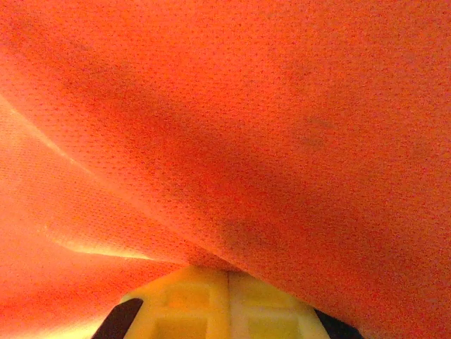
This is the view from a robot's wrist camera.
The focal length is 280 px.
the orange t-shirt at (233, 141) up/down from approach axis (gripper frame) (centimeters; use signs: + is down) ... -4.4
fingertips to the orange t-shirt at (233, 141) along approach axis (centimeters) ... 0.6
